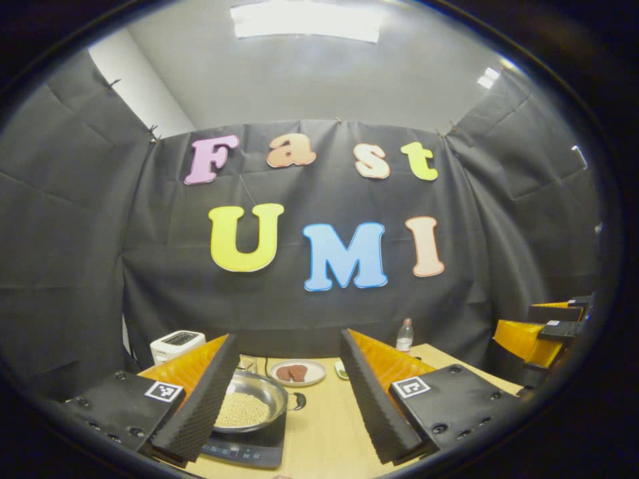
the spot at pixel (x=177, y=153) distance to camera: 33 in.
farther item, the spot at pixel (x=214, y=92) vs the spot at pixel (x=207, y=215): The spot at pixel (x=214, y=92).
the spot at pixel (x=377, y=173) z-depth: 38 in.
